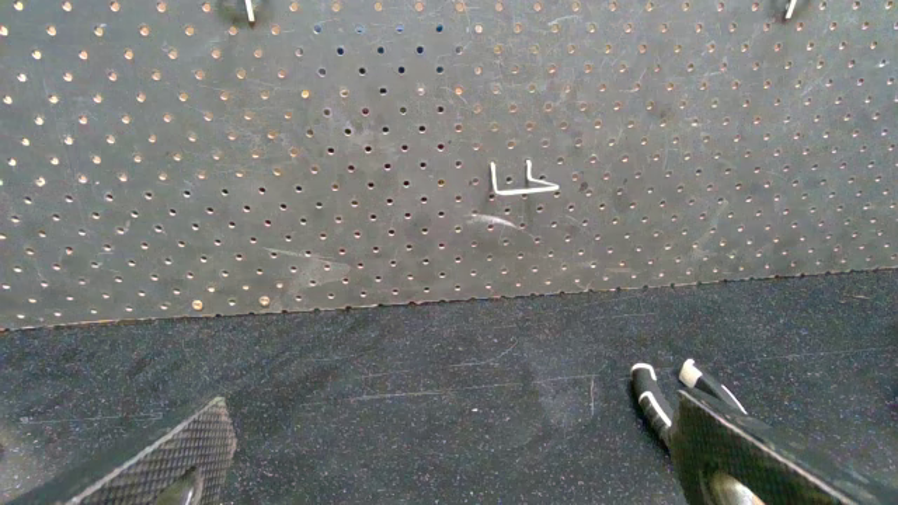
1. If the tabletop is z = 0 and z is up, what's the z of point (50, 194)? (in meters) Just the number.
0.108
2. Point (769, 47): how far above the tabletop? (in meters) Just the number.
0.194
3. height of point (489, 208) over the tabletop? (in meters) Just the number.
0.081
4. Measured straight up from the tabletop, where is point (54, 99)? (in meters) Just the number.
0.170
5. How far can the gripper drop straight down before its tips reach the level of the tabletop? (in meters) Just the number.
0.152
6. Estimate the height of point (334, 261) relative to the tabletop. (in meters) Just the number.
0.043
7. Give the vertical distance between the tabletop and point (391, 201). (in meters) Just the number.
0.091
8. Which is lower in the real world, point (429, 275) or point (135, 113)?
point (429, 275)
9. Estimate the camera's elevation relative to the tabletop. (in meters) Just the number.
0.233
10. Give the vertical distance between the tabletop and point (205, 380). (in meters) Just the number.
0.000
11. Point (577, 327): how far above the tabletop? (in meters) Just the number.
0.000
